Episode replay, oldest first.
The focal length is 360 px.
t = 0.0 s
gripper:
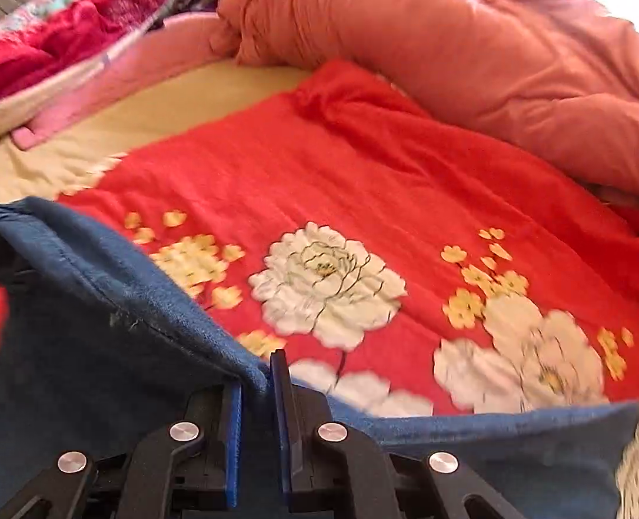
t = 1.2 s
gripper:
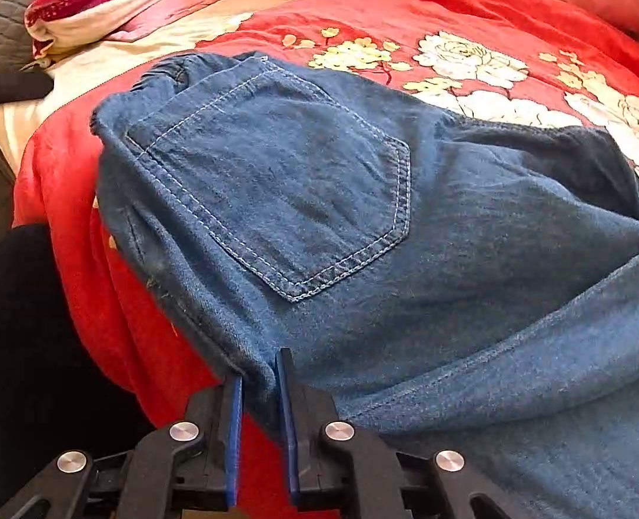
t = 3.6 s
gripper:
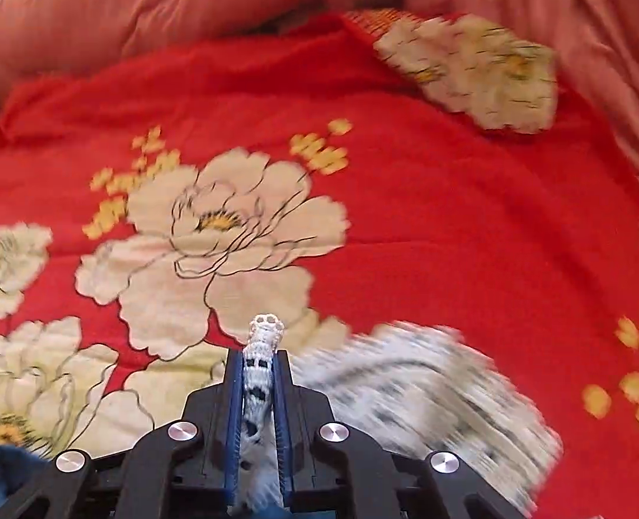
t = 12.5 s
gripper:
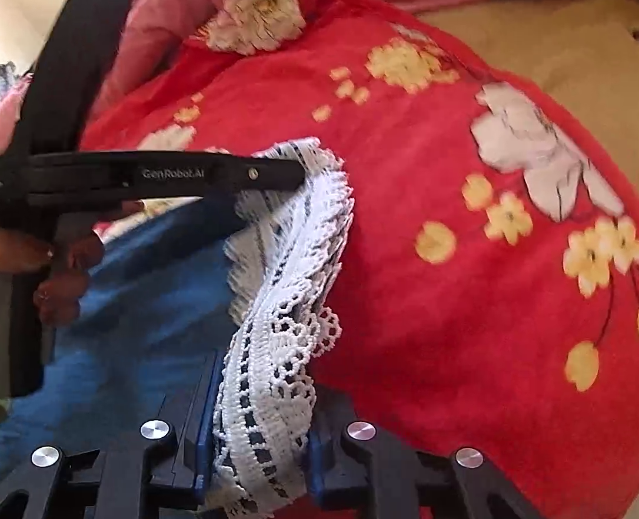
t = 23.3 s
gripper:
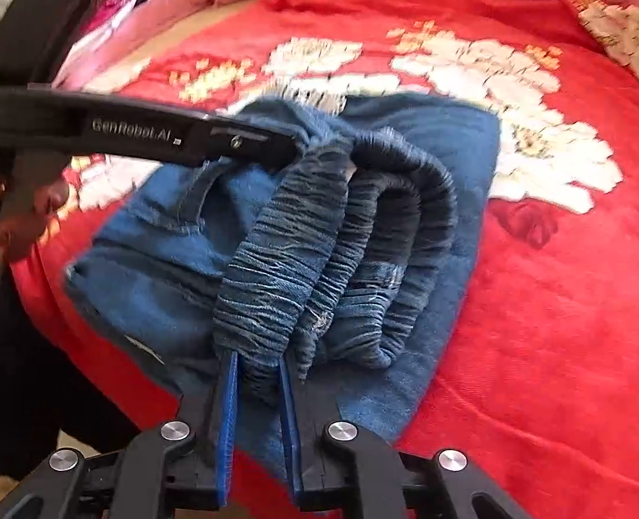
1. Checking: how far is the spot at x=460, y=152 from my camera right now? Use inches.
approx. 6.7 inches
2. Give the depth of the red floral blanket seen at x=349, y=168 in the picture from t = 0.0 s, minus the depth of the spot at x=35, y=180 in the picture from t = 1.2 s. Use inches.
7.9 inches
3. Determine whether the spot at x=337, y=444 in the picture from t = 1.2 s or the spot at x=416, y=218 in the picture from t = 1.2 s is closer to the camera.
the spot at x=337, y=444 in the picture from t = 1.2 s
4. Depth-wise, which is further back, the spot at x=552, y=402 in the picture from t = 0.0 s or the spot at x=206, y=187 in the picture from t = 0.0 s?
the spot at x=206, y=187 in the picture from t = 0.0 s
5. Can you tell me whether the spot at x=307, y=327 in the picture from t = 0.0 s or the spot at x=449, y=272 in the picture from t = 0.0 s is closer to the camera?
the spot at x=307, y=327 in the picture from t = 0.0 s
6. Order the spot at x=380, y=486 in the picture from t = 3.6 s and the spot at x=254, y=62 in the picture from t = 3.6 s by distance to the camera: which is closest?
the spot at x=380, y=486 in the picture from t = 3.6 s
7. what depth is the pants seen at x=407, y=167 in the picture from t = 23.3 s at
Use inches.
approx. 5.6 inches
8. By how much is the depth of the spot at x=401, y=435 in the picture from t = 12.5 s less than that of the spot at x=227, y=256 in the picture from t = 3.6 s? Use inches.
4.0 inches
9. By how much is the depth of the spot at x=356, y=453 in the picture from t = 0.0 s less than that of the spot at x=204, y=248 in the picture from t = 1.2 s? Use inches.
2.0 inches
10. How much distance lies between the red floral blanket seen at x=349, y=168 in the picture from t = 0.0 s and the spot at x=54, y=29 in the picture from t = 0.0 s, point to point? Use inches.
approx. 23.3 inches
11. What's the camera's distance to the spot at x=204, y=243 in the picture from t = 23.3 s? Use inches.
approx. 6.0 inches
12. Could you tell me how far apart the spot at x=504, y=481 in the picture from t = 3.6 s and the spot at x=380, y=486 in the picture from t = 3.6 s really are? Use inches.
approx. 4.4 inches
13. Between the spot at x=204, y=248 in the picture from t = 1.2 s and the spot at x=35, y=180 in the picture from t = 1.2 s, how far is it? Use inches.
approx. 7.6 inches
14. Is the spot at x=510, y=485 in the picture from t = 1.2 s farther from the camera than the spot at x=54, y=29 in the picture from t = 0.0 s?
no
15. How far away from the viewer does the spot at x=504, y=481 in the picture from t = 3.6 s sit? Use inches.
approx. 4.9 inches
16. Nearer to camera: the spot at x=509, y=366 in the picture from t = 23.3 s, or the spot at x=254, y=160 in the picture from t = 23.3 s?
the spot at x=509, y=366 in the picture from t = 23.3 s
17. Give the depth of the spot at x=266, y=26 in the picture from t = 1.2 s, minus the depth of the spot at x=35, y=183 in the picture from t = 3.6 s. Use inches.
3.0 inches
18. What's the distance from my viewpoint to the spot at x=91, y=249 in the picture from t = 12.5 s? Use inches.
approx. 6.0 inches
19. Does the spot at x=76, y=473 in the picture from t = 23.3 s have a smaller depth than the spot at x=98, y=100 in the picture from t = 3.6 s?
yes
